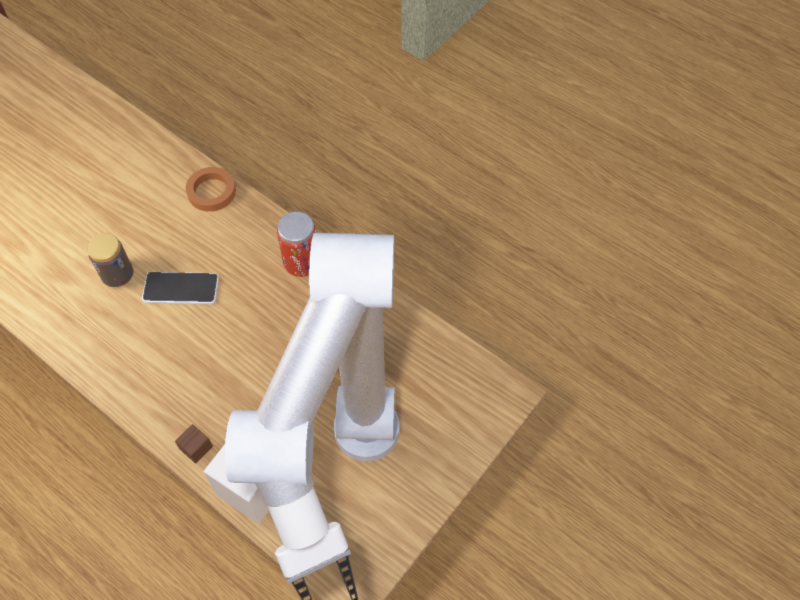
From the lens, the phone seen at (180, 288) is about 1.9 meters away.
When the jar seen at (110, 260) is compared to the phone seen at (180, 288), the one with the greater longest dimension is the phone.
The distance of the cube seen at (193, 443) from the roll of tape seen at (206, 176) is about 0.7 meters.
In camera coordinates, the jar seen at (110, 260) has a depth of 1.8 meters.
